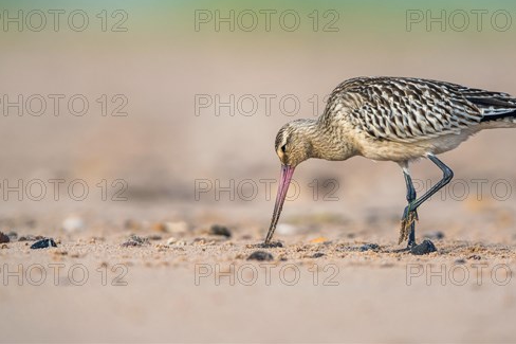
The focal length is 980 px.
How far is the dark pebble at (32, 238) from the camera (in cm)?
1110.2
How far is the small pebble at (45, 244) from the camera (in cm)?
1042.2
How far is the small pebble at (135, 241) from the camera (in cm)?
1102.3
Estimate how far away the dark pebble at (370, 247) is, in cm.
1076.6
